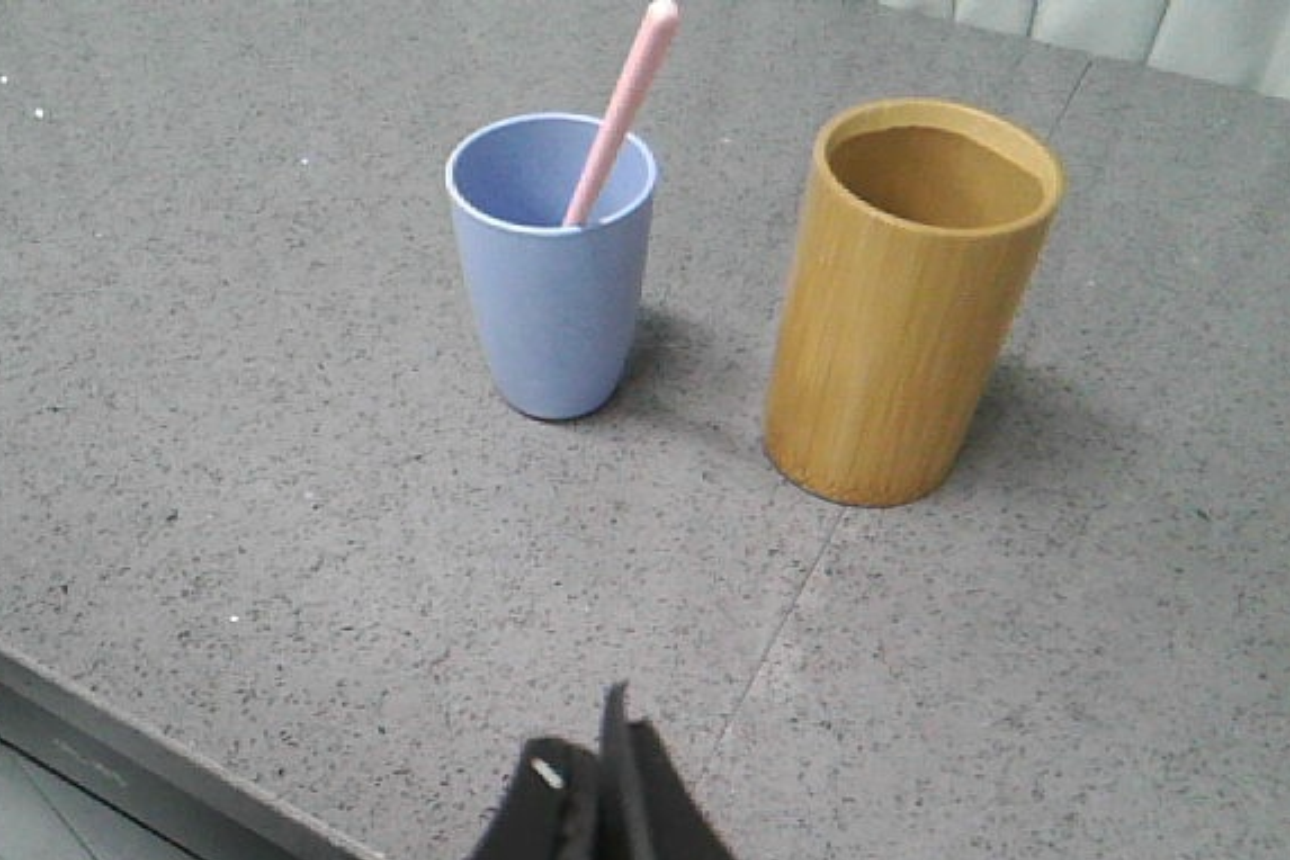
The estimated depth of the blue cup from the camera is 16.1 inches.
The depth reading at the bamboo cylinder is 14.1 inches.
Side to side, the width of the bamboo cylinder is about 3.0 inches.
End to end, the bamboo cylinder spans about 5.8 inches.
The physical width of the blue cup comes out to 2.7 inches.
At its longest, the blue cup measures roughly 4.7 inches.
